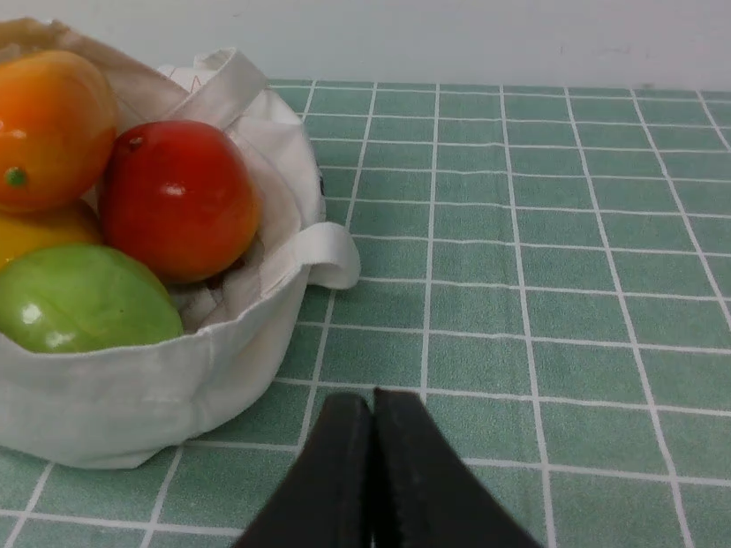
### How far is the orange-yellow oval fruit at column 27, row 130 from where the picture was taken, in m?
0.294 m, roughly.

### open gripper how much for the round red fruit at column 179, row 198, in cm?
Probably around 7.4 cm.

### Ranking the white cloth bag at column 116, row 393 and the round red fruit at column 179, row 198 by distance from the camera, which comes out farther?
The round red fruit is the more distant one.

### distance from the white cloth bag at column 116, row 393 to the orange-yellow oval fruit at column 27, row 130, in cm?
About 10.5 cm, straight-line.

